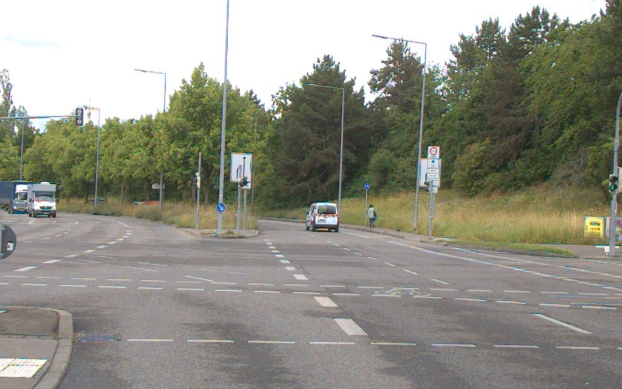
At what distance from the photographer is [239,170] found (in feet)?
175

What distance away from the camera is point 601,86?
55.2 m

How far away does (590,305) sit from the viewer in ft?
48.9

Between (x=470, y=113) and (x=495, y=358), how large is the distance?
68.9m

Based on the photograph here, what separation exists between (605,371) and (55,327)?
589cm

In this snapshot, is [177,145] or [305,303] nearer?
[305,303]

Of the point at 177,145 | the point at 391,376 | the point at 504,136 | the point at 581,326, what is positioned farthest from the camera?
the point at 504,136

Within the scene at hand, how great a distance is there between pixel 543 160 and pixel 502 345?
60.8 metres

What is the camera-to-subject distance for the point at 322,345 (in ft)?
32.5

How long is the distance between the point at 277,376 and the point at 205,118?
55.2 m

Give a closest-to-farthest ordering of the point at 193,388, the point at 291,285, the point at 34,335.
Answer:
1. the point at 193,388
2. the point at 34,335
3. the point at 291,285

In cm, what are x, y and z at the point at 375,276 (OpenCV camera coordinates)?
(145, 176, 2073)

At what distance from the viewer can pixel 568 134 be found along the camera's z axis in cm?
5985

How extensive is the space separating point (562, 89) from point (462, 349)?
55.3 m

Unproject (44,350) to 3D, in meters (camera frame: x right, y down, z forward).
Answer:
(-2.66, 1.49, 8.99)

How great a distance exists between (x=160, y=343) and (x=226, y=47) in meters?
34.0

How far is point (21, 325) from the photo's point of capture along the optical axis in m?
10.2

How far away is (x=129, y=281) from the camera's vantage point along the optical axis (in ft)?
57.5

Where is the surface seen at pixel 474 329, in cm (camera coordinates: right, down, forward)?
(205, 162, 1155)

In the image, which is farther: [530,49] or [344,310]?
[530,49]

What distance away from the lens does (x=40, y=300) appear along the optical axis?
13.5 meters

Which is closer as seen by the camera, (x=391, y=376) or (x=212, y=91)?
(x=391, y=376)

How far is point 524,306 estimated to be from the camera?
47.1ft
